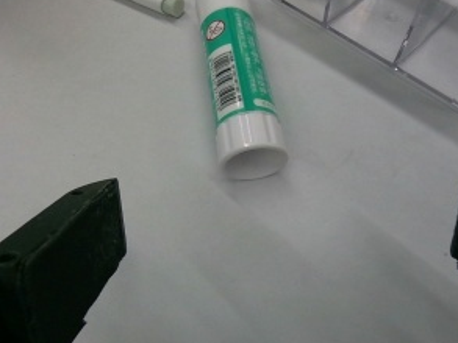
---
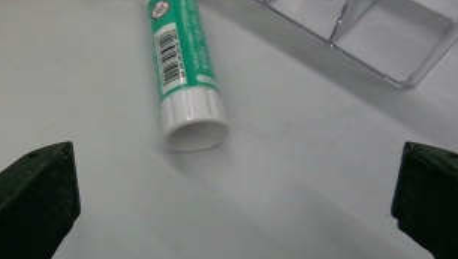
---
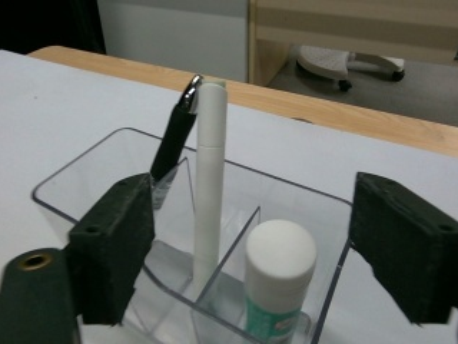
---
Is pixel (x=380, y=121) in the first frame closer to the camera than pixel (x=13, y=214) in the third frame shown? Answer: yes
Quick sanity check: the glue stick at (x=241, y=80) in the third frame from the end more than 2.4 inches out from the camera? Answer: yes
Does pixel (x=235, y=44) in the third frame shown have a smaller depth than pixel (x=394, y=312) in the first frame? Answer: no
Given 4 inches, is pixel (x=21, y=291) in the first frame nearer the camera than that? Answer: yes
